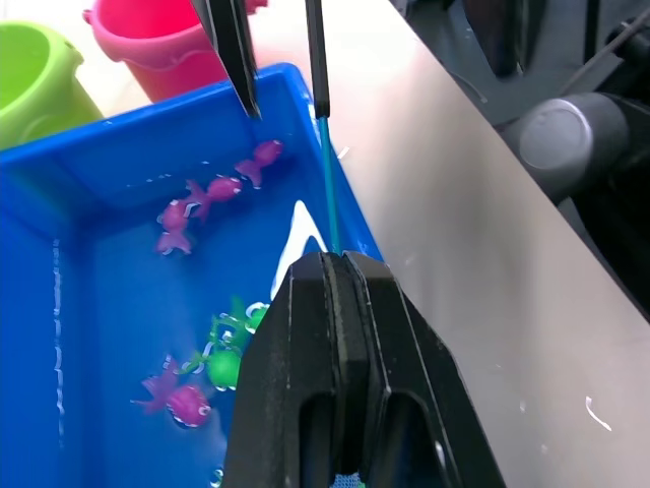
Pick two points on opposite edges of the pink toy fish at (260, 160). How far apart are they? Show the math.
Physical span: about 3.2 cm
Edges: (246, 177), (278, 141)
Apparent span = sqrt((278 - 246)^2 + (177 - 141)^2) = 48 px
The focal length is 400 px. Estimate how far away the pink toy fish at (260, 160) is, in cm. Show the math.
Distance = focal length * physical span / apparent span = 400 * 3.2 / 48 = 26.7 cm
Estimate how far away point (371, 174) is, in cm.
27.7
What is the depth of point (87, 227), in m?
0.26
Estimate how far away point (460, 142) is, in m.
0.29
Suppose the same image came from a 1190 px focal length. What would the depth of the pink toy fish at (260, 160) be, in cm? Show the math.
Distance = focal length * physical span / apparent span = 1190 * 3.2 / 48 = 79.3 cm
